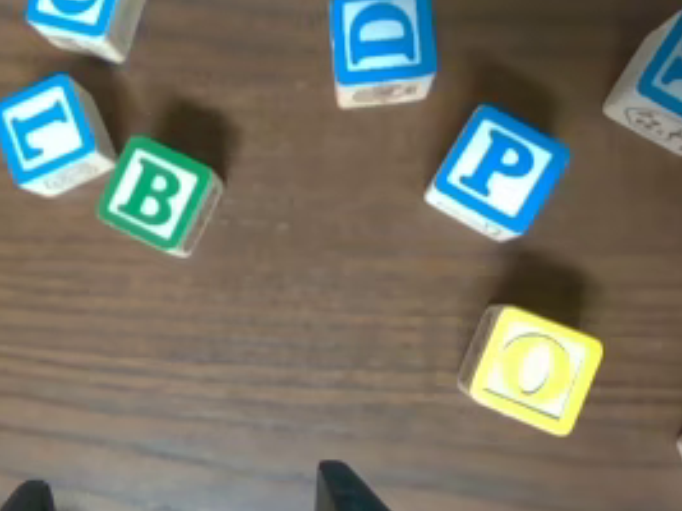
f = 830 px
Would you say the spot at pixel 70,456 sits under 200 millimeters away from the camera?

no

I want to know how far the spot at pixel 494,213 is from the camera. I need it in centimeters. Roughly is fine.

26 centimeters or so.

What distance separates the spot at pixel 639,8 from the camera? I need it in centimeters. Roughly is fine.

30 centimeters.

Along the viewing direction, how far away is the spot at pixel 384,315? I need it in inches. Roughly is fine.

Looks like 11 inches.

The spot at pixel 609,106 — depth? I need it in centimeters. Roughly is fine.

About 29 centimeters from the camera.

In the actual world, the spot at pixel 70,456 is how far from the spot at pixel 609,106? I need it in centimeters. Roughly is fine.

About 22 centimeters.

